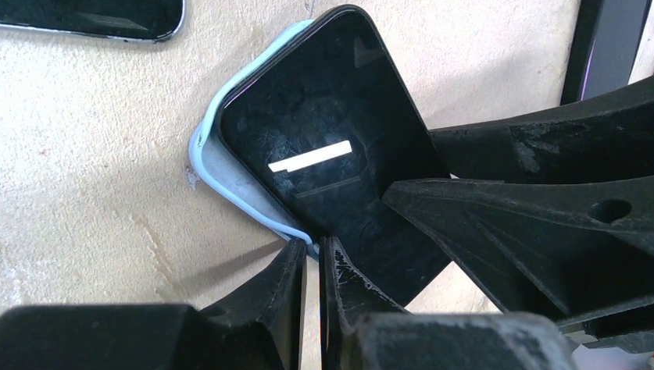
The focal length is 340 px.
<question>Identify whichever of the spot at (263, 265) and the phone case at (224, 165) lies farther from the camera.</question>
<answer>spot at (263, 265)</answer>
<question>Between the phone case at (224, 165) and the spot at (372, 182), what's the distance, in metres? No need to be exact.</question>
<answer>0.06</answer>
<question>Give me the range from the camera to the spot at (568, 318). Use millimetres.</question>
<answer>109</answer>
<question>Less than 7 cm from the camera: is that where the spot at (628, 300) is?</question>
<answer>no</answer>
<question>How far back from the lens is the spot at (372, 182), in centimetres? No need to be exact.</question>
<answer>15</answer>
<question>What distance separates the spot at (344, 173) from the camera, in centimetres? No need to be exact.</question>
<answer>14</answer>
